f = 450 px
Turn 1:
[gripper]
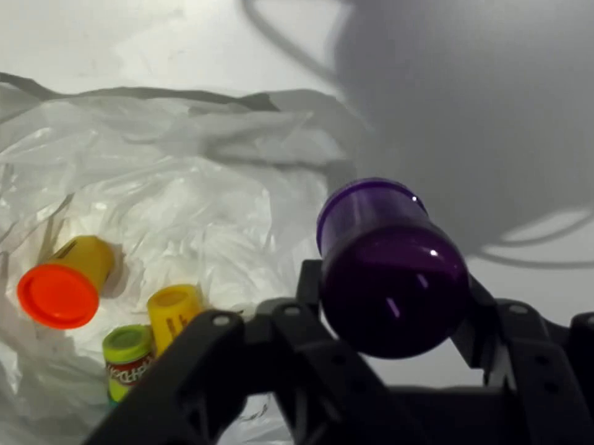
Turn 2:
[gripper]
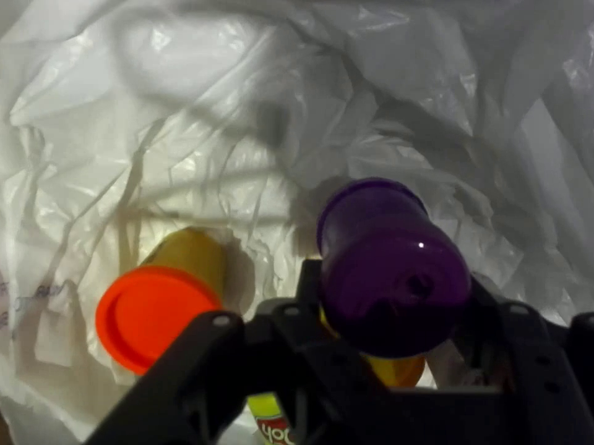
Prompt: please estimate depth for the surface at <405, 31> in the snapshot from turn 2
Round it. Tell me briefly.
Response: Roughly 16 cm from the viewpoint.

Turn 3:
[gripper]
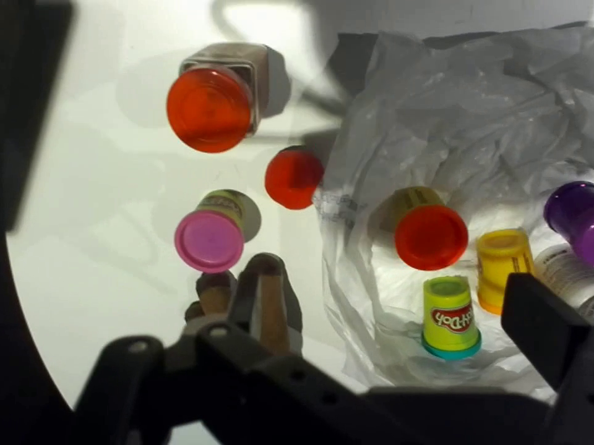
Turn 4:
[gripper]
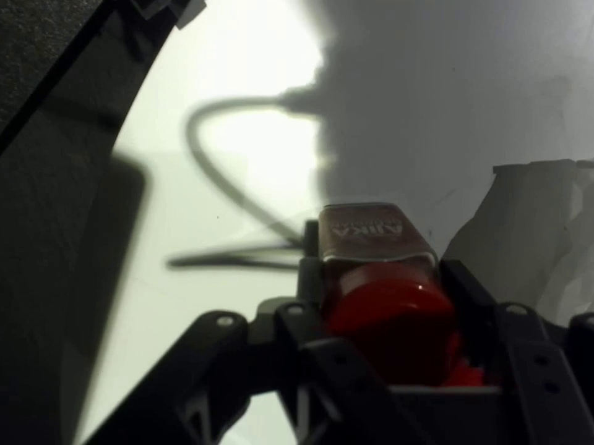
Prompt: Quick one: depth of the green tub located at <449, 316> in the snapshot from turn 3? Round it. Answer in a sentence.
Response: Its depth is about 37 cm.

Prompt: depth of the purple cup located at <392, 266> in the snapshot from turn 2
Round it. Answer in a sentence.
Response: The camera is 13 cm from the purple cup located at <392, 266> in the snapshot from turn 2.

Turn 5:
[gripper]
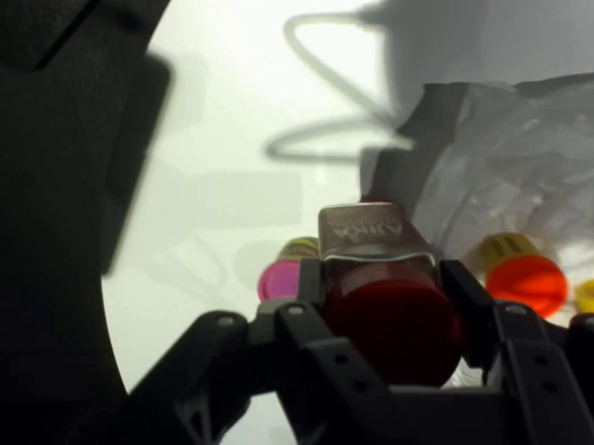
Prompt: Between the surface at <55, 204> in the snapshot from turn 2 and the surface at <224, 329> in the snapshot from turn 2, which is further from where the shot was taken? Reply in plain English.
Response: The surface at <55, 204> in the snapshot from turn 2, by depth.

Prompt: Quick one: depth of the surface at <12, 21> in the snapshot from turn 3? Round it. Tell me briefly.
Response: 31 cm.

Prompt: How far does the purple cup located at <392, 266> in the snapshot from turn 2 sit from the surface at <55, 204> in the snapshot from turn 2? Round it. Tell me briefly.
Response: Best guess: 14 cm.

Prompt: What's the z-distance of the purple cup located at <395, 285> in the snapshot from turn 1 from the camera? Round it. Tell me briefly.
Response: Somewhere near 13 cm.

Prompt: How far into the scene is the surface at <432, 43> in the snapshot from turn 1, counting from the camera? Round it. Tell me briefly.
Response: Approximately 27 cm.

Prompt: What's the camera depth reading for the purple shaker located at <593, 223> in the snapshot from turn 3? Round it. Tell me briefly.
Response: Depth: 31 cm.

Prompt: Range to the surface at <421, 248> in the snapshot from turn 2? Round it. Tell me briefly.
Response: About 13 cm from the camera.

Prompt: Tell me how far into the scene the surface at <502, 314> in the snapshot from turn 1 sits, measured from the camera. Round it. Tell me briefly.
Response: About 12 cm.

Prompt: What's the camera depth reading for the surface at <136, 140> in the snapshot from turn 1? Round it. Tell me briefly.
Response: Roughly 27 cm from the viewpoint.

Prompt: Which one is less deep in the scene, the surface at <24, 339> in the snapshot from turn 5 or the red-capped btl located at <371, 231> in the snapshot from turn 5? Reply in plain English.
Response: The red-capped btl located at <371, 231> in the snapshot from turn 5, I think.

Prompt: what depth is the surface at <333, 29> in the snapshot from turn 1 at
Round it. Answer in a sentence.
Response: The surface at <333, 29> in the snapshot from turn 1 sits about 27 cm away.

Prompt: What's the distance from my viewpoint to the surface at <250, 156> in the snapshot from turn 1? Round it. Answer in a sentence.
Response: It's roughly 27 cm from the lens.

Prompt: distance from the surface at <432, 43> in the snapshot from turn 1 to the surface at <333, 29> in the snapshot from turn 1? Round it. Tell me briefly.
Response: roughly 6 cm

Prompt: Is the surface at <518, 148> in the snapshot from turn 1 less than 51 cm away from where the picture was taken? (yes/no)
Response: Yes

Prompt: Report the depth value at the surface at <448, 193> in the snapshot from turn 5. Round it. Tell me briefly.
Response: Roughly 30 cm from the viewpoint.

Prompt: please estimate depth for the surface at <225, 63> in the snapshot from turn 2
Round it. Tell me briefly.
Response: Estimated at 17 cm.

